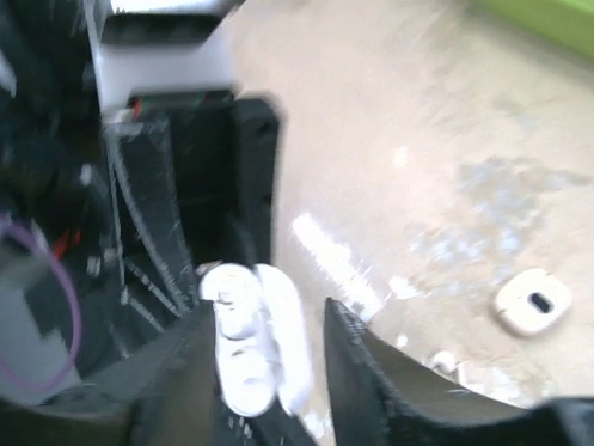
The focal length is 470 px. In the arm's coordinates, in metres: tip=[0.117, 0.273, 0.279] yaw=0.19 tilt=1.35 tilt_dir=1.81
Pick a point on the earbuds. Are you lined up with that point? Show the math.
Earbuds: pixel (239, 360)
Spot straight below the gripper: (297, 352)
Offset right in the image ≈ -0.025 m
Offset up in the image ≈ -0.001 m
Image right, in the arm's axes = (cos(yaw), sin(yaw)) = (cos(0.19), sin(0.19)) = (0.982, 0.189)
Image up, in the arm's axes = (-sin(yaw), cos(yaw)) = (-0.189, 0.982)
Move = offset right * image right + offset up * image up = -0.025 * (0.982, 0.189) + (-0.001) * (-0.189, 0.982) = (-0.024, -0.006) m
Target = tip + move = (0.117, 0.273) + (-0.024, -0.006) = (0.093, 0.267) m
Distance to move = sqrt((-0.024)^2 + (-0.006)^2) = 0.025 m
Lined up (within 0.02 m)? 0.025 >= 0.02, so no
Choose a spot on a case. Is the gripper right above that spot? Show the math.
Case: pixel (262, 342)
Spot straight below the gripper: (297, 352)
Offset right in the image ≈ -0.015 m
Offset up in the image ≈ 0.006 m
Image right, in the arm's axes = (cos(yaw), sin(yaw)) = (cos(0.19), sin(0.19)) = (0.982, 0.189)
Image up, in the arm's axes = (-sin(yaw), cos(yaw)) = (-0.189, 0.982)
Move = offset right * image right + offset up * image up = -0.015 * (0.982, 0.189) + 0.006 * (-0.189, 0.982) = (-0.016, 0.003) m
Target = tip + move = (0.117, 0.273) + (-0.016, 0.003) = (0.101, 0.276) m
Distance to move = sqrt((-0.016)^2 + 0.003^2) = 0.016 m
Lined up (within 0.02 m)? 0.016 < 0.02, so yes
